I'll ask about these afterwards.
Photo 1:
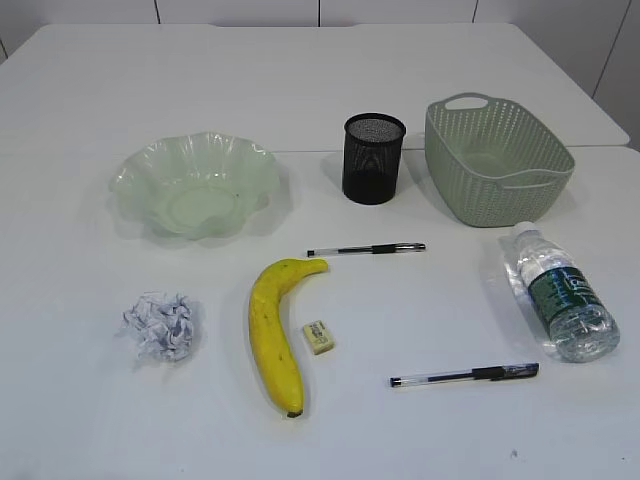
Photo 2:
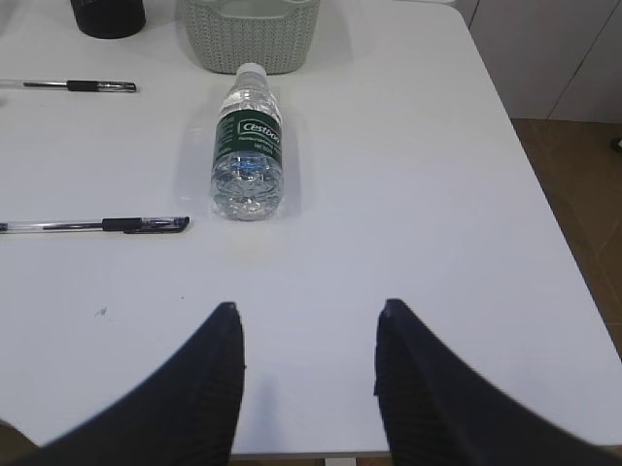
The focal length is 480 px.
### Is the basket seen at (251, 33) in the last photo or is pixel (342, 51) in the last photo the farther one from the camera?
pixel (342, 51) in the last photo

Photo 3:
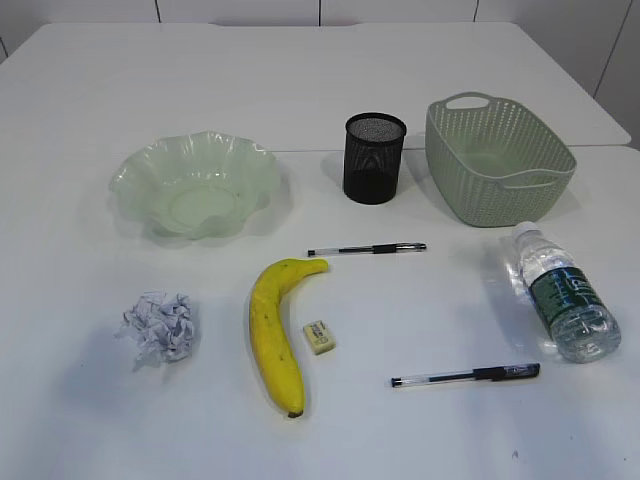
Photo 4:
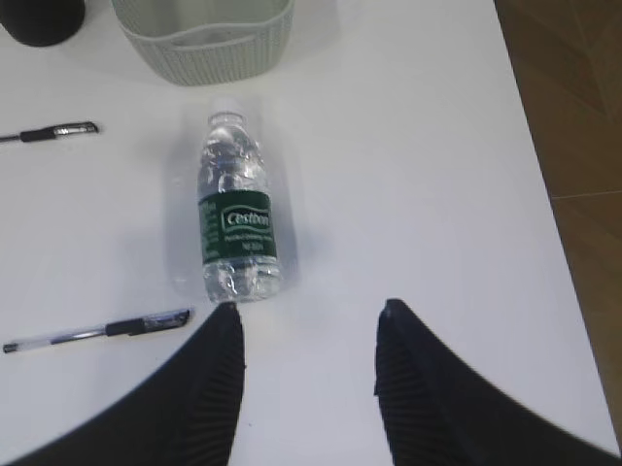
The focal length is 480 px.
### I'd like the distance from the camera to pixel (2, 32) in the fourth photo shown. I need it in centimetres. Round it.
48

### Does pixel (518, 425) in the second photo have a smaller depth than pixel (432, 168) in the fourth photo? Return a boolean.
True

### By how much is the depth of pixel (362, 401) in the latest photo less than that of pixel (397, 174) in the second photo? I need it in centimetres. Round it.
8

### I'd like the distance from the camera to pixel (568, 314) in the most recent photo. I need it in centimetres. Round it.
41

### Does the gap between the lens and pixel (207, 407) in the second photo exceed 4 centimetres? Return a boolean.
True

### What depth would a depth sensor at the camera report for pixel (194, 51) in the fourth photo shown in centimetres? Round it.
40

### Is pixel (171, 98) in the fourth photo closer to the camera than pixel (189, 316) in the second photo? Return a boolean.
False

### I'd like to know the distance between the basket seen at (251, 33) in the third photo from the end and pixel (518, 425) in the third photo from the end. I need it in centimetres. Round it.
49

